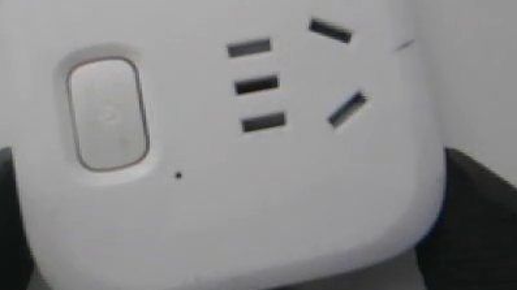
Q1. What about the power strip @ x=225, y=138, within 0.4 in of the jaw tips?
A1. nope

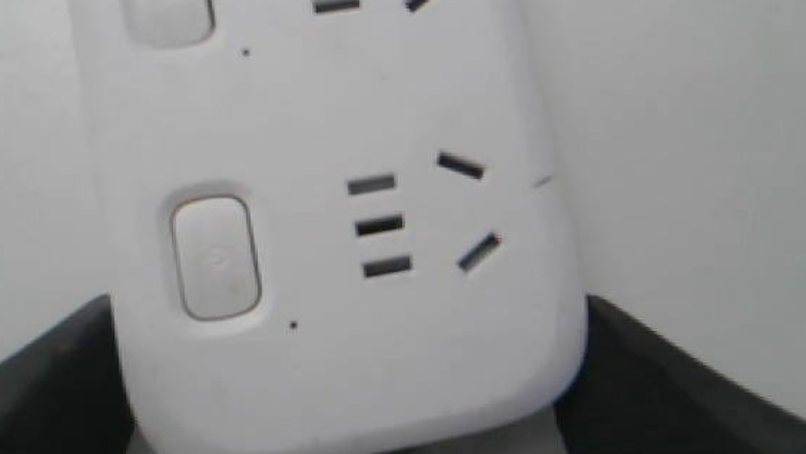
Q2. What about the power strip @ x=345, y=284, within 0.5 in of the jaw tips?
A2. nope

